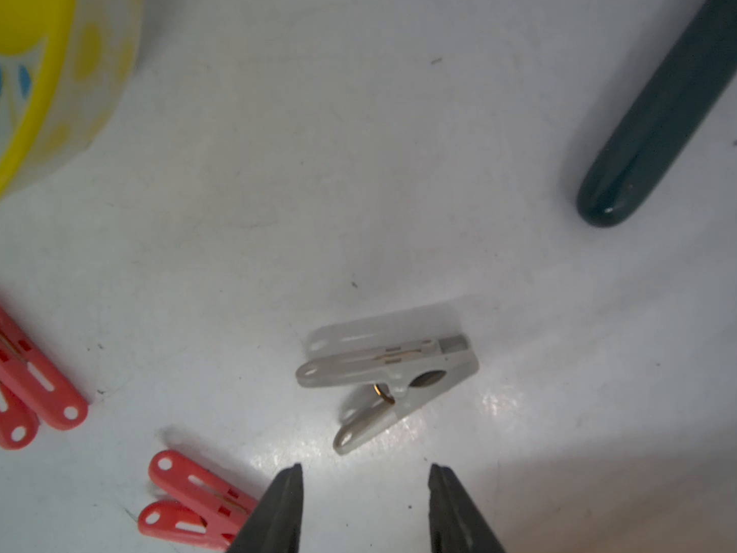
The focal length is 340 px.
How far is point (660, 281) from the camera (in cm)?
10.1
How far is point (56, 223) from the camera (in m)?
0.110
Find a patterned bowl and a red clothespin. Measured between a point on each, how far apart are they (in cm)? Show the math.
Patterned bowl: pixel (11, 63), depth ~ 9.4 cm
Red clothespin: pixel (204, 519), depth ~ 13.7 cm
Gap in the image plane ~ 14.8 cm
Depth gap = 13.7 - 9.4 = 4.3 cm
Total distance = sqrt(gap in the image plane**2 + depth gap**2) = sqrt(14.8**2 + 4.3**2) = 15.4 cm
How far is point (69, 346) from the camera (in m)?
0.123
